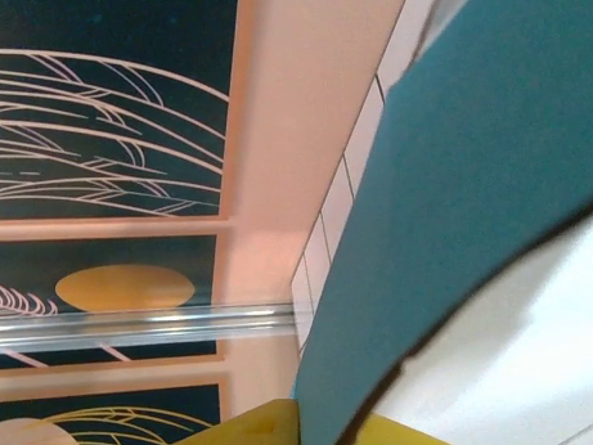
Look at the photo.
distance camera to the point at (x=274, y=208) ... 55.5 cm
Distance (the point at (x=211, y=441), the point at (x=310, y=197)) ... 47.5 cm
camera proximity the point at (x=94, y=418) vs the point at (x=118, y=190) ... The point at (x=118, y=190)
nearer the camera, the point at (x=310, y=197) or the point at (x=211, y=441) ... The point at (x=211, y=441)
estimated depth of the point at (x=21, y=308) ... 68.7 cm
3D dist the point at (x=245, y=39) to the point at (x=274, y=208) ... 22.9 cm
